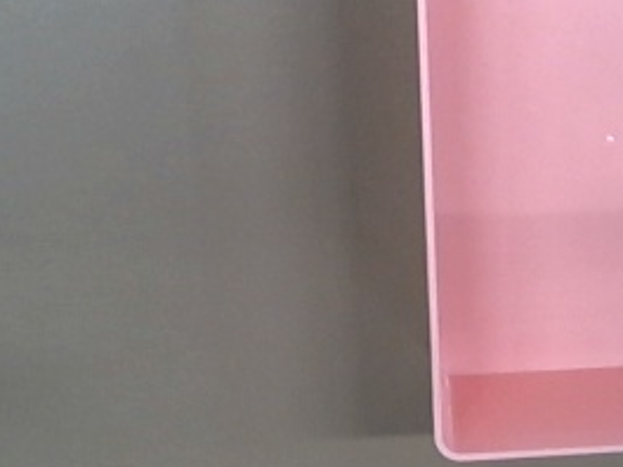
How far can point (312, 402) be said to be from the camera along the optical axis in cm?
60.9

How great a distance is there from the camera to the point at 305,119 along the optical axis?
568 mm

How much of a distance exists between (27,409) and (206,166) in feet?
0.675

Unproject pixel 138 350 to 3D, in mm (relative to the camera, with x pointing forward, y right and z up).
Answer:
(607, -113, -76)

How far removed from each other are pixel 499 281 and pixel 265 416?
179mm

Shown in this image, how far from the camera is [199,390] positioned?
611 millimetres

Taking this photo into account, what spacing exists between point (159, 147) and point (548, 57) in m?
0.247

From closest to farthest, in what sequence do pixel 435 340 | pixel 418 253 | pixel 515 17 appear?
pixel 435 340
pixel 515 17
pixel 418 253

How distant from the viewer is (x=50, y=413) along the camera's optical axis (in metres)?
0.619

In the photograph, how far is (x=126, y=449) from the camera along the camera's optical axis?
0.622m

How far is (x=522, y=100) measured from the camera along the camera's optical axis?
559 mm

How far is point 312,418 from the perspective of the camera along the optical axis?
61.2 cm

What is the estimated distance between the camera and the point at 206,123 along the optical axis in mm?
572

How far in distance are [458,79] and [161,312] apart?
0.793 feet

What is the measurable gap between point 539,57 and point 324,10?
0.135 metres

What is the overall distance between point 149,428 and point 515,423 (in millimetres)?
244

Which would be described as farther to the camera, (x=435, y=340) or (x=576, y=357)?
(x=576, y=357)

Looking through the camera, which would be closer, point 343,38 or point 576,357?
point 343,38

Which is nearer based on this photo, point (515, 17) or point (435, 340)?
point (435, 340)

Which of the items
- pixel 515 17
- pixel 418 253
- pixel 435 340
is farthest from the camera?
pixel 418 253

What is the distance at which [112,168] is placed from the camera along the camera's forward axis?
22.86 inches

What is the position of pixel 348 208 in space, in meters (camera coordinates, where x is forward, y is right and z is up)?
(0.579, 0.024, 0.016)

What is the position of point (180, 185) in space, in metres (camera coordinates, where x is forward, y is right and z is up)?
(0.581, -0.082, 0.031)
